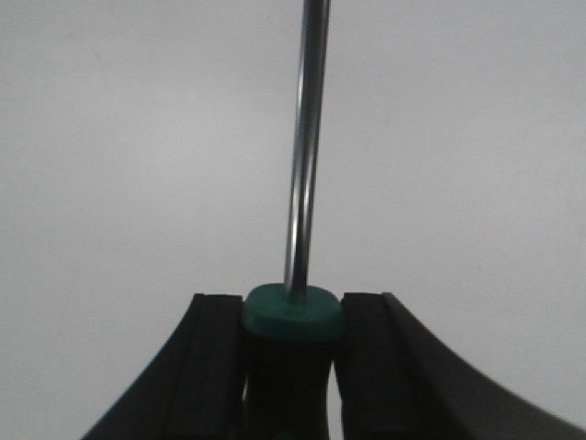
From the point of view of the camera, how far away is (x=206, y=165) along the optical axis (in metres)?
0.427

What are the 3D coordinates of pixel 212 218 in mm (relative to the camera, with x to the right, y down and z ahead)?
(-72, -1, 408)

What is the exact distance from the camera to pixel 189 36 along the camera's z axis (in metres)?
0.482

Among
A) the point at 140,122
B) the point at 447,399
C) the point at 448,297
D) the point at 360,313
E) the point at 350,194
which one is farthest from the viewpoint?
the point at 140,122

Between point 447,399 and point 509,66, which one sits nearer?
point 447,399

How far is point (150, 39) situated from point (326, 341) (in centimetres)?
47.5

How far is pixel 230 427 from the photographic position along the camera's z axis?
7.4 cm

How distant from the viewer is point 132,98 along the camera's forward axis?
1.538 ft

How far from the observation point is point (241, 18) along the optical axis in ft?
1.565

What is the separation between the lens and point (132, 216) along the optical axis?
1.387 feet

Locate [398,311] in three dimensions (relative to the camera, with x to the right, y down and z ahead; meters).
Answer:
(0.024, 0.020, 0.104)

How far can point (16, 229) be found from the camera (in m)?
0.441

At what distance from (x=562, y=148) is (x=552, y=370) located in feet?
0.569

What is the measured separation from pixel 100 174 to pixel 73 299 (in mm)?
120

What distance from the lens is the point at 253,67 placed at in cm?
45.4

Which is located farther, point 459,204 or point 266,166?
point 266,166

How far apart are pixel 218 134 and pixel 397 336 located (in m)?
0.369

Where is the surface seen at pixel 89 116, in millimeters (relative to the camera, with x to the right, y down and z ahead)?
(-209, -107, 471)

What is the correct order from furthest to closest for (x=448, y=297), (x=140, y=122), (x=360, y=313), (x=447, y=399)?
(x=140, y=122) > (x=448, y=297) > (x=360, y=313) > (x=447, y=399)

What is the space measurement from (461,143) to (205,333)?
0.346m

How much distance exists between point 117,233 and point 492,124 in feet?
1.125

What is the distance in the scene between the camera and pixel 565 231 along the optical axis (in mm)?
351

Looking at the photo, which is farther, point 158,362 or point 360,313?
point 360,313
